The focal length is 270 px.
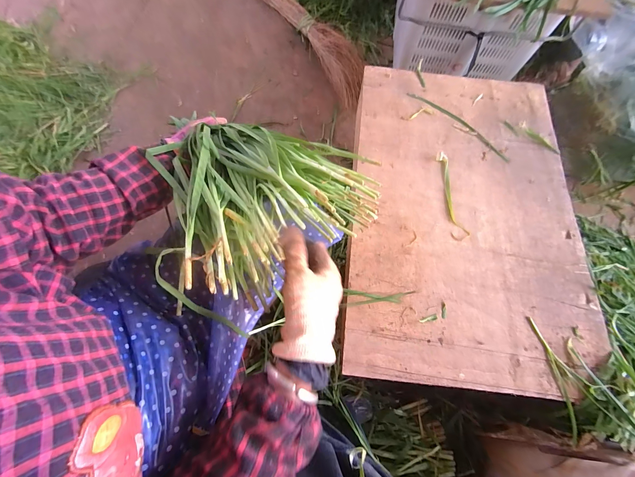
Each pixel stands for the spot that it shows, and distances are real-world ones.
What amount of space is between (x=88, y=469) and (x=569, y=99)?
4.254ft

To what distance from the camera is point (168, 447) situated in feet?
0.886

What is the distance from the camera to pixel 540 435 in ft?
1.499

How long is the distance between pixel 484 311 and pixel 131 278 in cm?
56.2

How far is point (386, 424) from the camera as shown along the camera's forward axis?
55.0 cm

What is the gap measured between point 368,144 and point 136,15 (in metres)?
1.273

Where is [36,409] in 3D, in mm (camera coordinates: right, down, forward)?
(-164, 100, 159)

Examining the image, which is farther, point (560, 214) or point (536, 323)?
point (560, 214)

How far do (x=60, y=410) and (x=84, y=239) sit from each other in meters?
0.196

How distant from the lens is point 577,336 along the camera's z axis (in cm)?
47.4

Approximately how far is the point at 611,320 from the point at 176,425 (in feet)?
2.569

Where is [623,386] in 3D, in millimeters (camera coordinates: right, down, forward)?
(488, 236, 433)

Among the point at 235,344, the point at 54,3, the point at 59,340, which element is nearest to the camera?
the point at 59,340

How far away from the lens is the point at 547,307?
492 millimetres

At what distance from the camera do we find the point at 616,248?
2.552 ft

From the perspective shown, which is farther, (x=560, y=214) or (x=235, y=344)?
(x=560, y=214)

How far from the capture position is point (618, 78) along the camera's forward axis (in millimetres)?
761

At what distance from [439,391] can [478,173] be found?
504 millimetres

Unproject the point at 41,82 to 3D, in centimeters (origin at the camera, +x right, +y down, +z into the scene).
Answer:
(-95.3, -54.0, 94.0)

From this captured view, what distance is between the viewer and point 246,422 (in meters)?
0.233

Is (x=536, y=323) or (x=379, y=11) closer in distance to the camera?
(x=536, y=323)

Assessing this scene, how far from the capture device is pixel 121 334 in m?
0.301

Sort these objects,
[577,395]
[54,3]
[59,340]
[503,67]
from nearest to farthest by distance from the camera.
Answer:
[59,340] < [577,395] < [503,67] < [54,3]
